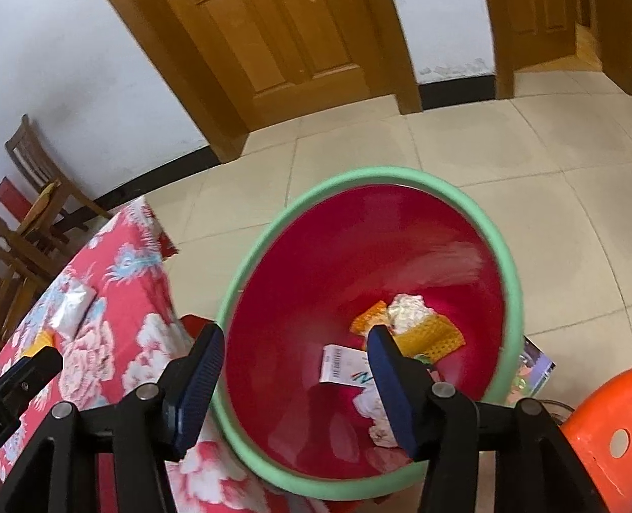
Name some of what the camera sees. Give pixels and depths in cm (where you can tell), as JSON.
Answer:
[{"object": "white printed card", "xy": [344, 366], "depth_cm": 37.6}, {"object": "pale crumpled scrap", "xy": [374, 414], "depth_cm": 33.7}, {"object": "orange plastic stool", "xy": [605, 427]}, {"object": "red bin", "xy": [503, 250], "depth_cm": 16.8}]

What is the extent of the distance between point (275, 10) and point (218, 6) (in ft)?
0.832

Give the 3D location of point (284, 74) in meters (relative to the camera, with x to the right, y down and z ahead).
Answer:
(-0.136, -0.848, 1.275)

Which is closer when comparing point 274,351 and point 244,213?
point 274,351

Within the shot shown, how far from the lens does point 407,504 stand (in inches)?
18.62

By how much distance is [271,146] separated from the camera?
1393mm

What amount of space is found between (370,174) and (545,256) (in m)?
0.712

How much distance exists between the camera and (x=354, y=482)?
139mm

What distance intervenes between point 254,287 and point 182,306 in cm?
86.8

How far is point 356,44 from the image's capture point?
44.33 inches

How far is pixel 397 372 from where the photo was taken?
8.8cm

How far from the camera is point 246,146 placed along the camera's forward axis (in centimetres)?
148.7

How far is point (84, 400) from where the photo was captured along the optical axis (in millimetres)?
215

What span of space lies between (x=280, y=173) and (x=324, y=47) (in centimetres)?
61.4

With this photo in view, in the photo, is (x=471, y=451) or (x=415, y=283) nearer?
(x=471, y=451)

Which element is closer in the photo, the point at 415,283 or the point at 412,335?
the point at 412,335

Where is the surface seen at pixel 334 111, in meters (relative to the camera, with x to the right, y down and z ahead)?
(0.093, -0.691, 1.379)

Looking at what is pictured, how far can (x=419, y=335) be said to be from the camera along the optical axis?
35.0cm
